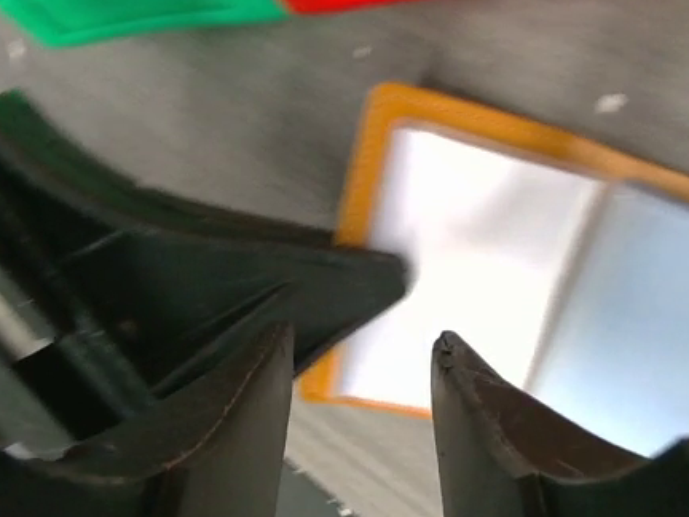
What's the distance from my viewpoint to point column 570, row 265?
17.8 cm

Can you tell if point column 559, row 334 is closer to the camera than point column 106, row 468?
nope

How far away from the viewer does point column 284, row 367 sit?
13.2 cm

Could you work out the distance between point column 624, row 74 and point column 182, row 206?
12.4 cm

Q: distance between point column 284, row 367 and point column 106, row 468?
6.7 cm

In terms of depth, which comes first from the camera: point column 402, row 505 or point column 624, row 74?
point column 624, row 74

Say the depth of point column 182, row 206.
17.6 cm

